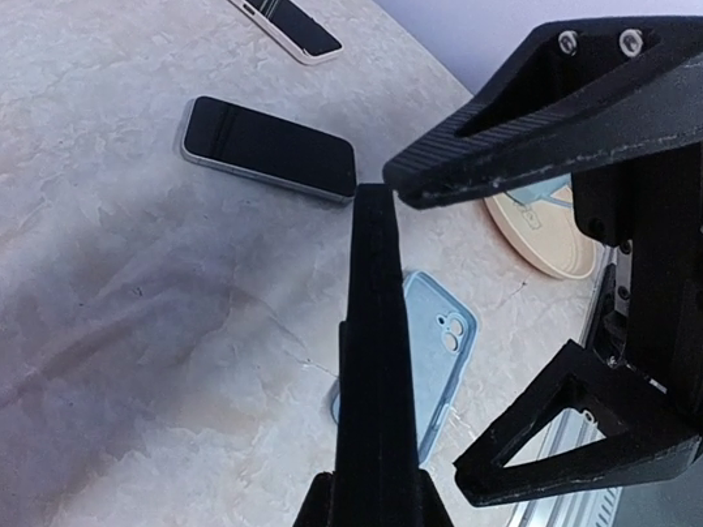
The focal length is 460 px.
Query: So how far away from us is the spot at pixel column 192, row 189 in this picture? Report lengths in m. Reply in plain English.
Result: Estimated at 0.309 m.
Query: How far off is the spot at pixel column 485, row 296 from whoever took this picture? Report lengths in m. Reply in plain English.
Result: 0.413 m or so.
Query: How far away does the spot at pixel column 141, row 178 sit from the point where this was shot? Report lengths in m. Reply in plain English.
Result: It's roughly 0.292 m from the lens.
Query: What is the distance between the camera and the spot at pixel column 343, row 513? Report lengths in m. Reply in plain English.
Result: Looks like 0.054 m.
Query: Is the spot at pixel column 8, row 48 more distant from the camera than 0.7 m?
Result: no
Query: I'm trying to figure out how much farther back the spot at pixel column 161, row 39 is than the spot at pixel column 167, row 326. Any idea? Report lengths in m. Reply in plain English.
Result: That's about 0.111 m.
